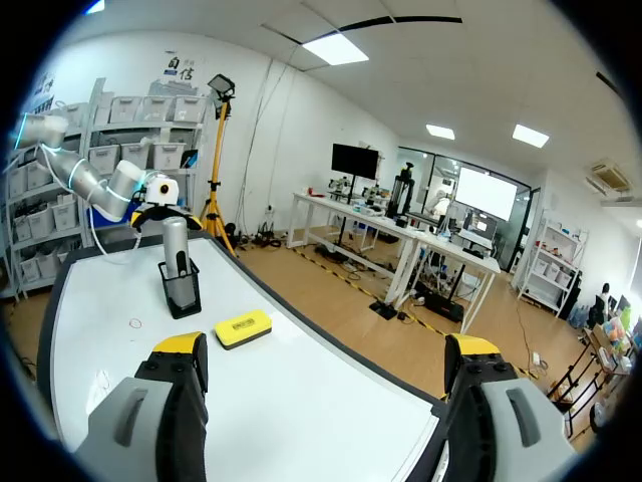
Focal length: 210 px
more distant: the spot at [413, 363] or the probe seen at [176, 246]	the spot at [413, 363]
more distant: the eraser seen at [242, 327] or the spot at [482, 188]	the spot at [482, 188]
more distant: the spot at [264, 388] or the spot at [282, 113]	the spot at [282, 113]
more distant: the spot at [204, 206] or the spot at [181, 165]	the spot at [204, 206]
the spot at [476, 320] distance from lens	1.86m
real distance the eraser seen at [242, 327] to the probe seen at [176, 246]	0.19m
